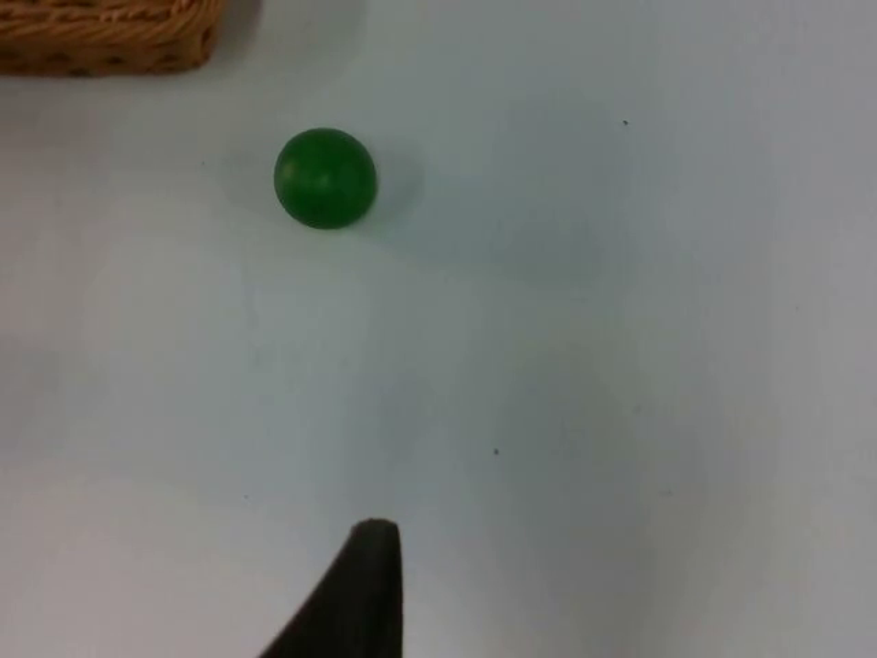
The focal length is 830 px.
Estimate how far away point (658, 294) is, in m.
0.38
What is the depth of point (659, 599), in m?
0.35
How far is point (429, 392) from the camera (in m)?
0.37
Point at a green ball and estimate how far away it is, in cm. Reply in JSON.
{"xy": [325, 177], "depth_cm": 35.7}
